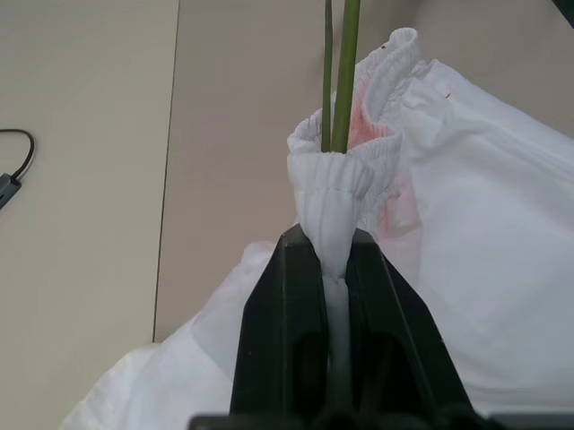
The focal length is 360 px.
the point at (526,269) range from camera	21.6 cm
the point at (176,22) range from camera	46.7 cm
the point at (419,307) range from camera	6.5 cm
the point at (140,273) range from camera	30.7 cm
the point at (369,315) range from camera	6.2 cm
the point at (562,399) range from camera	18.7 cm
